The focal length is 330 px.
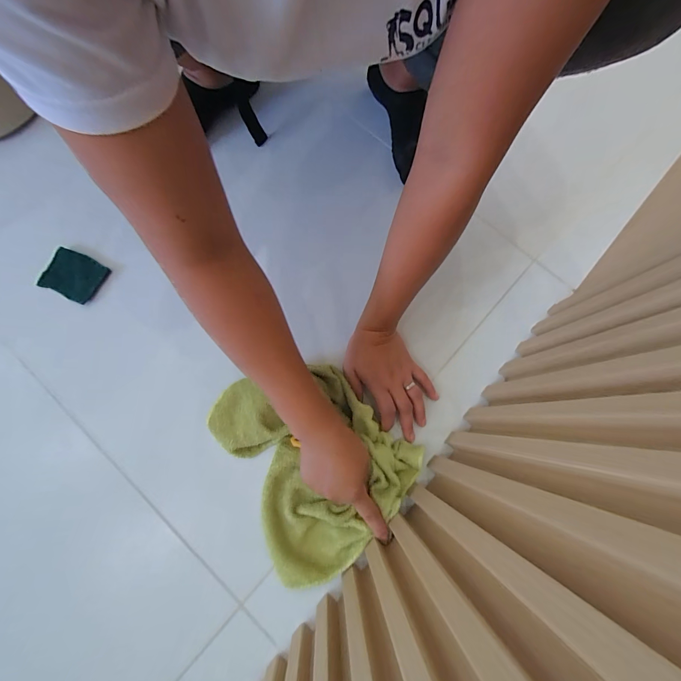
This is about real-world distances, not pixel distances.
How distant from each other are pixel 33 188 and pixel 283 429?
50.9 cm

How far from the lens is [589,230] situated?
506 millimetres

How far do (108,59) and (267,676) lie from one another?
525mm

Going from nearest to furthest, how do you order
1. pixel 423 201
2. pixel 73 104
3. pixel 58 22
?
pixel 58 22
pixel 73 104
pixel 423 201

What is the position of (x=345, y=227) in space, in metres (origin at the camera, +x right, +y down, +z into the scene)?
(0.008, -0.174, 0.510)

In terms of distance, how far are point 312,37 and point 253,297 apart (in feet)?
0.618

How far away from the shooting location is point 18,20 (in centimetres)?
14.1

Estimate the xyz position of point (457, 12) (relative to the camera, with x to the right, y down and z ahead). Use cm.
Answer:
(6.9, -19.4, 19.6)

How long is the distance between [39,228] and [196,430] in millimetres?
371

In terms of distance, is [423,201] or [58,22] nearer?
[58,22]

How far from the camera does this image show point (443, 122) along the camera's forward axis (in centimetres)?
23.8

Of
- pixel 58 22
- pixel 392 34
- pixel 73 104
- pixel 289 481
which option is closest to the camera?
pixel 58 22

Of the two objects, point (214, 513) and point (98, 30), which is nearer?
point (98, 30)

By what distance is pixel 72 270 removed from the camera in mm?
460

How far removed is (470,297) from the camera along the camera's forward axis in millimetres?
482

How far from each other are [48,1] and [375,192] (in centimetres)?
42.3

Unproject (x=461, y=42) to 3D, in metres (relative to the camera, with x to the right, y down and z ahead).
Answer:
(0.073, -0.178, 0.198)

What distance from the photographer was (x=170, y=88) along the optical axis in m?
0.196

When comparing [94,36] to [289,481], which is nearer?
[94,36]

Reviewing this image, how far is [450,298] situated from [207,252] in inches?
13.58

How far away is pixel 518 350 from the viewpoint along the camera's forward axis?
0.461 metres

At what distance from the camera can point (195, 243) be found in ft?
0.830

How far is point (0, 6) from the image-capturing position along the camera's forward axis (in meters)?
0.136
